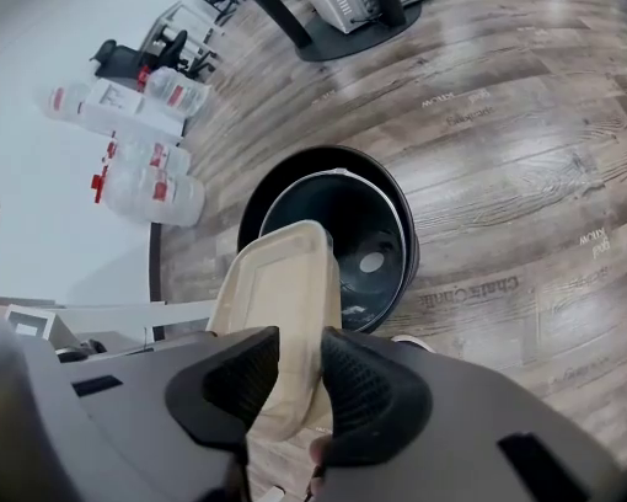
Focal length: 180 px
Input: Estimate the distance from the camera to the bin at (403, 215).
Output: 16.3 centimeters
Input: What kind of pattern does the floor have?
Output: Wood-grain planks with printed words
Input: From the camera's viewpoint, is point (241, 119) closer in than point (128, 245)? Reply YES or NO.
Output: YES
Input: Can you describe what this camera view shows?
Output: A gripper with two black fingers is holding a shallow beige container over a dark, round bin. Large clear jugs with red parts stand by a white wall on the left. Part of a dark stand or base can be seen at the top.
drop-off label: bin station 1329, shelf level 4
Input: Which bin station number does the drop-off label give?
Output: The label gives bin station 1329.
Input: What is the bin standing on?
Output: A wood-look floor
